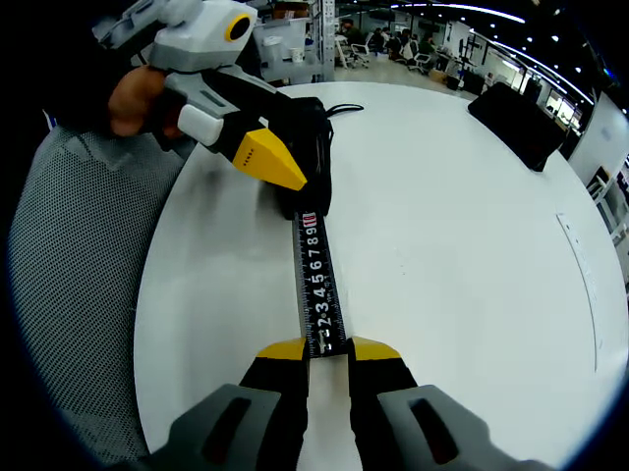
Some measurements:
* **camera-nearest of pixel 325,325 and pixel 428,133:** pixel 325,325
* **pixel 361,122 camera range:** 0.271 m
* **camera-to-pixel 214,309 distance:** 0.136 m
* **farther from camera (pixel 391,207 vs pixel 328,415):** pixel 391,207
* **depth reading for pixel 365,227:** 0.171 m
